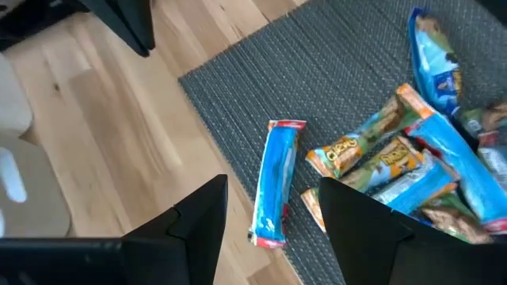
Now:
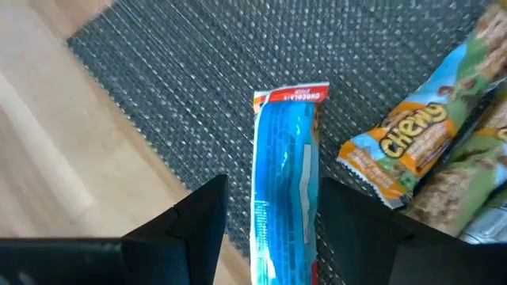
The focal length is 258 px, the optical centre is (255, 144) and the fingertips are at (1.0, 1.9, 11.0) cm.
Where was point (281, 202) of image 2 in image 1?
[274, 173]
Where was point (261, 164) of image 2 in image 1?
[267, 155]
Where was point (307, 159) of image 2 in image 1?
[289, 155]
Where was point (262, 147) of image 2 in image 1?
[269, 147]
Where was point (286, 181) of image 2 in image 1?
[277, 163]
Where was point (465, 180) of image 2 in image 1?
[359, 174]
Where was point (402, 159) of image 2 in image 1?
[334, 162]
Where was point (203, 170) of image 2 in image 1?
[238, 155]
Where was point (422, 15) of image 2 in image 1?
[363, 93]
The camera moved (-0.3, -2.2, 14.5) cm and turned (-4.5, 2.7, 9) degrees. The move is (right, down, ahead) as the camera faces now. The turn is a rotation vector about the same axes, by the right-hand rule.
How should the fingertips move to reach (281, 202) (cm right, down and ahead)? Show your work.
In image 1: (274, 173)
Lens distortion: small
Without the rotation = (274, 173) rotated by (4.5, -2.7, -9) degrees = (264, 150)
Parallax in y = 150 − 202 = -52 px
Pixels from centre = 150 − 144 = 6 px
Depth = (focal length × move down − pixels from centre × move ahead) ÷ parallax = (258 × (-2.2) − 6 × 14.5) ÷ (-52) = (-567.6 − 87) ÷ (-52) = -654.6 ÷ (-52) = 12.6 cm
Right of the camera = (x − centre x) × depth ÷ focal length = (281 − 255) × 12.6 ÷ 258 = 1.3 cm
Down from the camera = (y − centre y) × depth ÷ focal length = (202 − 144) × 12.6 ÷ 258 = 2.8 cm
From the fingertips = (right, down, depth) − fingertips = (1.3, 2.8, 12.6) − (1.0, 1.9, 11.0) = (0.3, 0.9, 1.6) cm
Would the fingertips close on that exact spot? maybe
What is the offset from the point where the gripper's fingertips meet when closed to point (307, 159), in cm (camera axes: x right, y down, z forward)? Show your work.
In image 1: (289, 155)
Lens distortion: small
Without the rotation = (289, 155) rotated by (4.5, -2.7, -9) degrees = (276, 130)
Parallax in x = 276 − 307 = -31 px
Pixels from centre = 276 − 255 = 21 px
Depth = (focal length × move right − pixels from centre × move ahead) ÷ parallax = (258 × (-0.3) − 21 × 14.5) ÷ (-31) = (-77.4 − 304.5) ÷ (-31) = -381.9 ÷ (-31) = 12.3 cm
Right of the camera = (x − centre x) × depth ÷ focal length = (307 − 255) × 12.3 ÷ 258 = 2.5 cm
Down from the camera = (y − centre y) × depth ÷ focal length = (159 − 144) × 12.3 ÷ 258 = 0.7 cm
From the fingertips = (right, down, depth) − fingertips = (2.5, 0.7, 12.3) − (1.0, 1.9, 11.0) = (1.5, -1.2, 1.3) cm
Would the fingertips close on that exact spot? no
